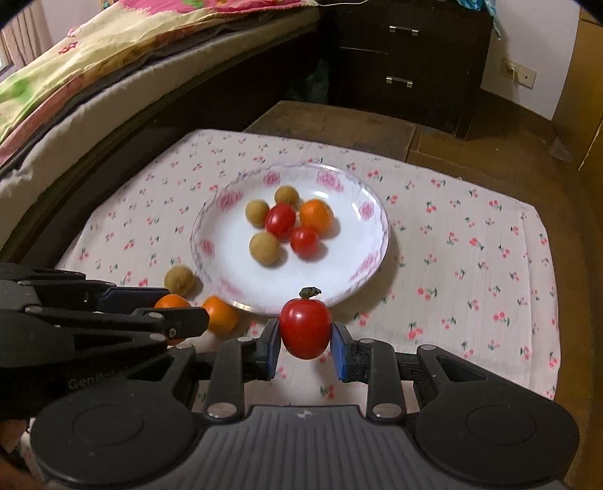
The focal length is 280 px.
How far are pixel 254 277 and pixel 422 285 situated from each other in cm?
16.0

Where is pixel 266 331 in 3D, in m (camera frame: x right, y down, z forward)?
(-0.018, 0.032, 0.127)

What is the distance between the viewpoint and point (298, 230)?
0.258 m

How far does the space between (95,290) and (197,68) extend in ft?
1.581

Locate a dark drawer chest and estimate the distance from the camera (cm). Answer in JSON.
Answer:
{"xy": [407, 57], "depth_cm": 71.3}

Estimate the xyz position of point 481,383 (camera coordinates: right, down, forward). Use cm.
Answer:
(4.8, 3.3, 6.0)

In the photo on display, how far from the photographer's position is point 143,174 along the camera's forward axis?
15.07 inches

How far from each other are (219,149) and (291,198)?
0.198 meters

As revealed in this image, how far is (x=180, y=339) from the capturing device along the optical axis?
0.153m

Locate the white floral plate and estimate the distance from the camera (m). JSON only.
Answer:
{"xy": [234, 287], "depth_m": 0.243}

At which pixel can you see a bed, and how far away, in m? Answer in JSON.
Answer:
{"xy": [97, 80], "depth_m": 0.277}

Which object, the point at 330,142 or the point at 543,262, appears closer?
the point at 543,262

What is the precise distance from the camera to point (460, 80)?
2.261 feet

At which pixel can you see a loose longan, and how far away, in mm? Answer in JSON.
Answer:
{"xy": [180, 280], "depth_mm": 246}

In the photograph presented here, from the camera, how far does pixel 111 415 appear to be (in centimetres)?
4.5

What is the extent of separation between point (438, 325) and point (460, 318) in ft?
0.082

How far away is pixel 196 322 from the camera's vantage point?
16.3cm

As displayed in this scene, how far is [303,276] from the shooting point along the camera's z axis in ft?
0.853

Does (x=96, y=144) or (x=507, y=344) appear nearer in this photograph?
(x=507, y=344)

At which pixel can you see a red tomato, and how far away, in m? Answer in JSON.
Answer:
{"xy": [305, 328], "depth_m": 0.134}

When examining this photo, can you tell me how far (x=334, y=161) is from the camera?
35.7 centimetres

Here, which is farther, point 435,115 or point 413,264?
point 435,115
